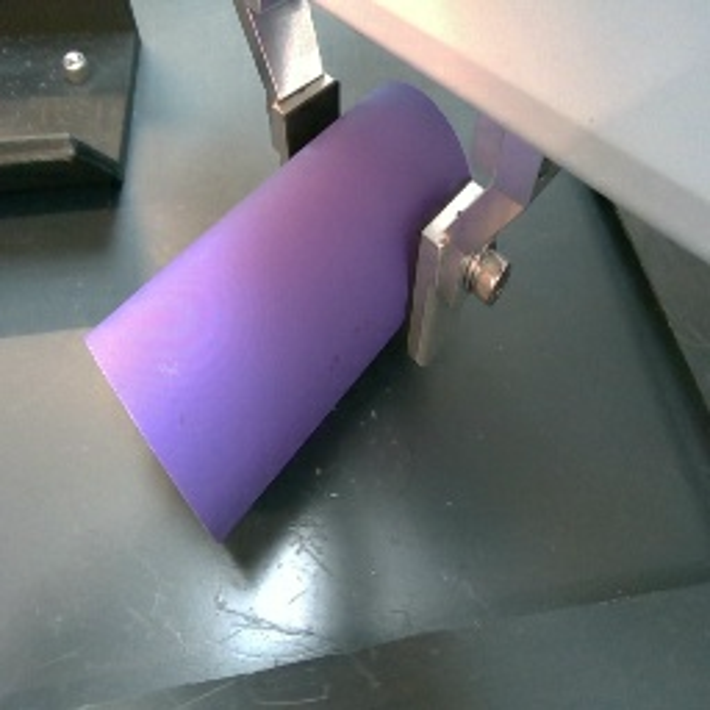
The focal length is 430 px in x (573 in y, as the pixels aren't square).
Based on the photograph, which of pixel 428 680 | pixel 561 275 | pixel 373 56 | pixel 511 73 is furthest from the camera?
pixel 373 56

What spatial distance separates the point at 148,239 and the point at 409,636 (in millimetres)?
144

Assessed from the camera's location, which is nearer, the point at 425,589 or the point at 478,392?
the point at 425,589

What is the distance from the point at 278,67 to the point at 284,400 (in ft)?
0.260

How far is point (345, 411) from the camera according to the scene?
0.485ft

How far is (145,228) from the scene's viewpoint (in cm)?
17.4

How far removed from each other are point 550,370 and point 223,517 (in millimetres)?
119

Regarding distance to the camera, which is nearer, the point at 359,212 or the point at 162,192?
the point at 359,212

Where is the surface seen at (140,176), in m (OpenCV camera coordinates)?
(-0.089, -0.058, 0.184)

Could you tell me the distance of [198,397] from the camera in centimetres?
10.1

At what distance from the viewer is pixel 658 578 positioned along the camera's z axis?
0.131 metres

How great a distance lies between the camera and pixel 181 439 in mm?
100

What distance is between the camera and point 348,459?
142mm

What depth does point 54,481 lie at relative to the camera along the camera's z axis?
0.135 meters

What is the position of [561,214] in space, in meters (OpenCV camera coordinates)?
(0.093, -0.045, 0.186)

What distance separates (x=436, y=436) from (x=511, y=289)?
0.190ft

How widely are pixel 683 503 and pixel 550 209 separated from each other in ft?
0.323

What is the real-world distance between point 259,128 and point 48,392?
119 millimetres

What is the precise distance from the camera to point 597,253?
17.8cm

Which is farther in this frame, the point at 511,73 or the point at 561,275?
the point at 561,275

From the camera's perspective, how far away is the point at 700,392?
0.146m

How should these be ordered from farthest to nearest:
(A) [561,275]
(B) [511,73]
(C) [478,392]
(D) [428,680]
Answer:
(A) [561,275], (C) [478,392], (D) [428,680], (B) [511,73]

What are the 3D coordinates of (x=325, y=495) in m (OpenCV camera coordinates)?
(-0.007, 0.033, 0.137)
